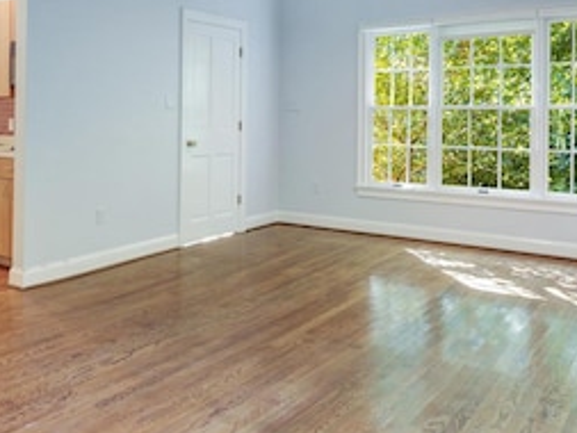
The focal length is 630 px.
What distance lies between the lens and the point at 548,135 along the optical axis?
19.9 feet

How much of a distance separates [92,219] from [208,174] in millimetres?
1577

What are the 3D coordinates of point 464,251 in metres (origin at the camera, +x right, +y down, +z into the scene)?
(1.45, 0.25, 6.22)

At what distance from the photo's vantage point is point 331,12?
669 centimetres

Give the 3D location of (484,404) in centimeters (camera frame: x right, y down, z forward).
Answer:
(77, 76, 310)

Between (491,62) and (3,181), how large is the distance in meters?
4.46

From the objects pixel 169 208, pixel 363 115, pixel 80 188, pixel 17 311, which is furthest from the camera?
pixel 363 115

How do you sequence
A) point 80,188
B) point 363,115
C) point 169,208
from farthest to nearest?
point 363,115 > point 169,208 > point 80,188

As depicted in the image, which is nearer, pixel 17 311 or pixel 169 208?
pixel 17 311

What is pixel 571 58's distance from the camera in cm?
593

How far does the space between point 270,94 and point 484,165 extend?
7.08 ft

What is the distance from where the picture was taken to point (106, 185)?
15.8ft

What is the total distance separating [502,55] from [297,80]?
194cm

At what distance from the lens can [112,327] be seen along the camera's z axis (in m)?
3.60

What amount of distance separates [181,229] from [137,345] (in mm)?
2456

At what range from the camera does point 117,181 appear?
4941 millimetres

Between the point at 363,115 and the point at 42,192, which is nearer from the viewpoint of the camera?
the point at 42,192

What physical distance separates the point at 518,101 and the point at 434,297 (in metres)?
2.40

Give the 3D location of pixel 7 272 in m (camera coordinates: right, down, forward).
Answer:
(-2.17, 0.45, 4.65)

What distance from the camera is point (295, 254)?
226 inches

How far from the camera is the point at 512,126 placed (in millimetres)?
6211

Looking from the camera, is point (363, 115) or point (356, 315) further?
point (363, 115)

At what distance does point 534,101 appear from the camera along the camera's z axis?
6076 millimetres
